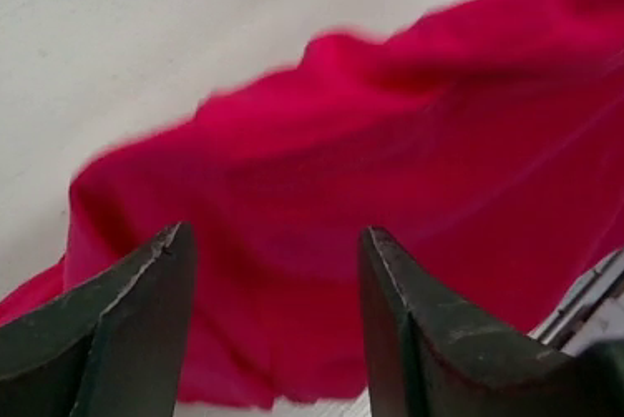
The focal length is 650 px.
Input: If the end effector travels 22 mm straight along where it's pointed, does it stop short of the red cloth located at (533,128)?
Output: Yes.
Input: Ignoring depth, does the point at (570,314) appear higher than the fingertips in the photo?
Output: No.
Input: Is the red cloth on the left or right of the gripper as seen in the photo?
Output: Right.
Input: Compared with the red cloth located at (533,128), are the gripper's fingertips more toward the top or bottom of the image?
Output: Bottom.
